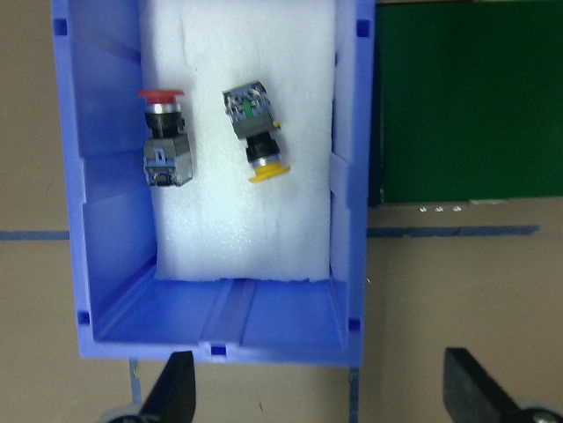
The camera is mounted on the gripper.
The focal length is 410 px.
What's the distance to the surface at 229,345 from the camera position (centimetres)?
Approx. 26.9 cm
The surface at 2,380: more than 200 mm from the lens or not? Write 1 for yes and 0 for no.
1
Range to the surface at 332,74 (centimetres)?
Approx. 31.0 cm
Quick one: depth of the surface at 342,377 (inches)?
Approx. 14.9 in
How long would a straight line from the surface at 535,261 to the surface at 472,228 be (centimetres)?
Approx. 6.7 cm
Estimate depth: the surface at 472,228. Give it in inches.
Approx. 13.7 in
